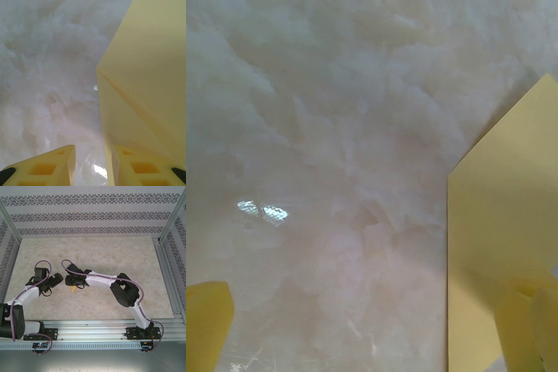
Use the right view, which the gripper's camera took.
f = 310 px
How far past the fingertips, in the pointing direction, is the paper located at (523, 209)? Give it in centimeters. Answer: 12.0 centimeters
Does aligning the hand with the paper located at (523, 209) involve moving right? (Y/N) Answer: Y
